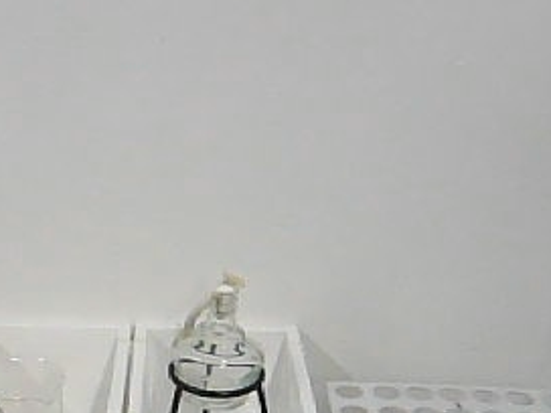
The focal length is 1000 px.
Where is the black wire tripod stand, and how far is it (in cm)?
(258, 389), 95.3 cm
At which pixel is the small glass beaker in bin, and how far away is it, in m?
(27, 395), 0.965 m
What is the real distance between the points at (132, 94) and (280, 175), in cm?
14.8
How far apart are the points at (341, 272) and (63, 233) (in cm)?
25.8
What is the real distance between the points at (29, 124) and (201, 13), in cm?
17.7
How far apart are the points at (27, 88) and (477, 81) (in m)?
0.386
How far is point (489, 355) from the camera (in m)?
0.954
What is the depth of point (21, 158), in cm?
88.8
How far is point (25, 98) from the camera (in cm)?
86.2
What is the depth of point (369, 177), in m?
0.879
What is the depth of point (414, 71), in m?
0.845
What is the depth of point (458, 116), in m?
0.862
